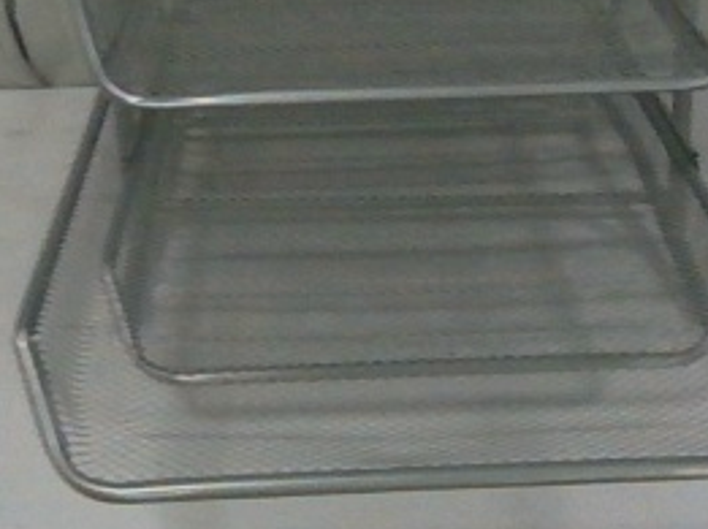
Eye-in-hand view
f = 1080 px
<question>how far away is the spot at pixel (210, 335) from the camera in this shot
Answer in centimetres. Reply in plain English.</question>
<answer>The distance from the camera to the spot at pixel (210, 335) is 52.2 centimetres.</answer>
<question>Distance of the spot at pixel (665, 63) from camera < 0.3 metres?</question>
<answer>No.</answer>
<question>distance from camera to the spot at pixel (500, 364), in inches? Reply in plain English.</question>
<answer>The spot at pixel (500, 364) has a depth from the camera of 19.6 inches.</answer>
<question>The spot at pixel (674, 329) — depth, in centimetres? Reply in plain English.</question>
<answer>Looking through the camera, the spot at pixel (674, 329) is about 52.2 centimetres away.</answer>
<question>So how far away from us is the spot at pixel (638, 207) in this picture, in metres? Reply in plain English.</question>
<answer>The depth of the spot at pixel (638, 207) is 0.602 metres.</answer>
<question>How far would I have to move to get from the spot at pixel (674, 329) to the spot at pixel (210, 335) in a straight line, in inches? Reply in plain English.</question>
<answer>The spot at pixel (674, 329) and the spot at pixel (210, 335) sit about 8.7 inches from each other.</answer>
